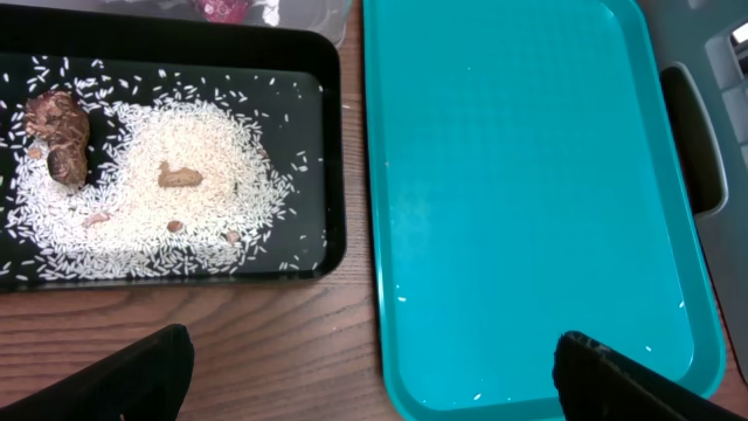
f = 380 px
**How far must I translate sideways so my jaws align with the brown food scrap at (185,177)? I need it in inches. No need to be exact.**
About 5 in left, I think.

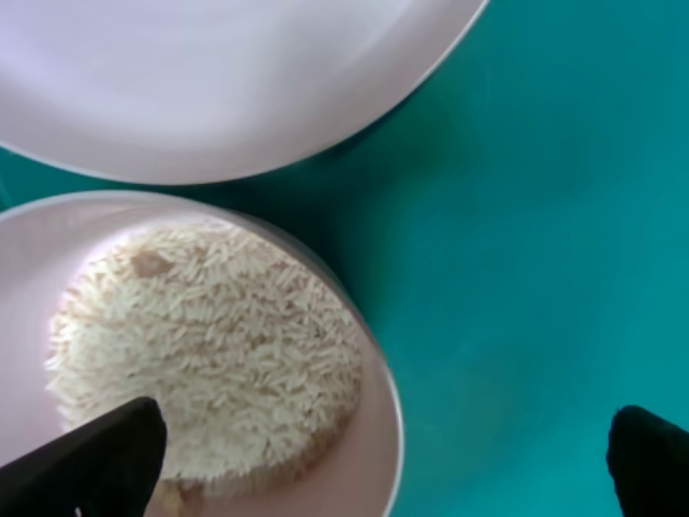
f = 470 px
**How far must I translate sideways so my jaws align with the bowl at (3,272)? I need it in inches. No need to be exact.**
About 4 in left, I think.

